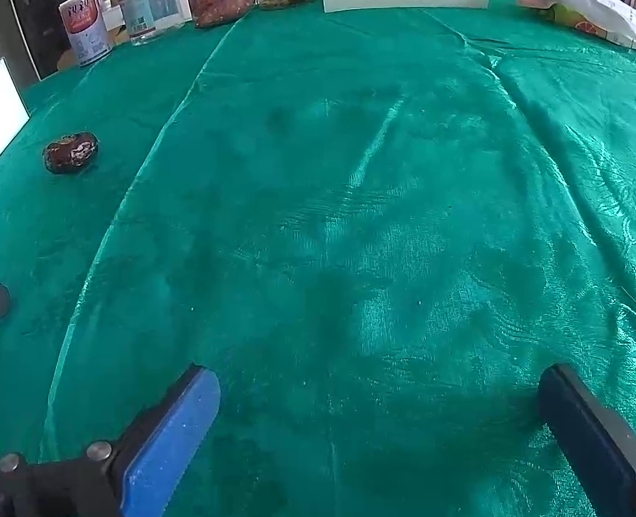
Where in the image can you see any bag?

(598, 12)

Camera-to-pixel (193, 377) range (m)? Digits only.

0.103

